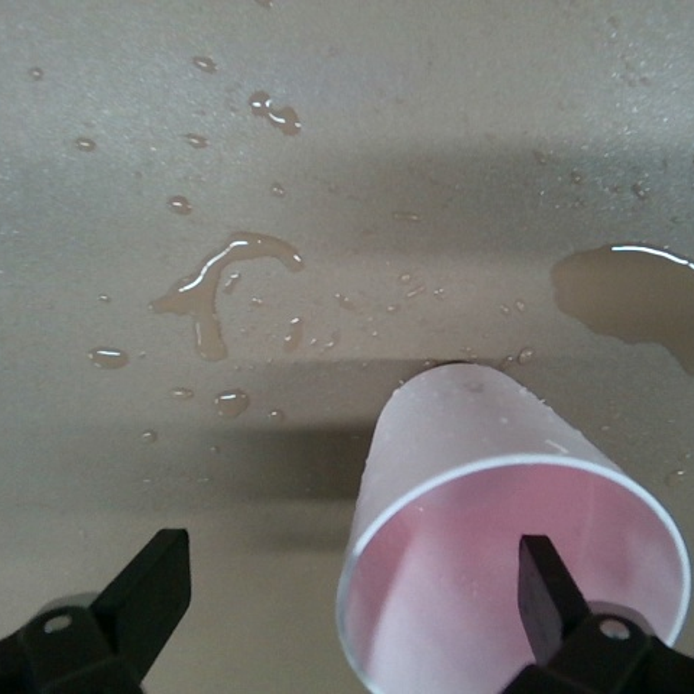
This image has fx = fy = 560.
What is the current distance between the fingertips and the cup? About 6.9cm.
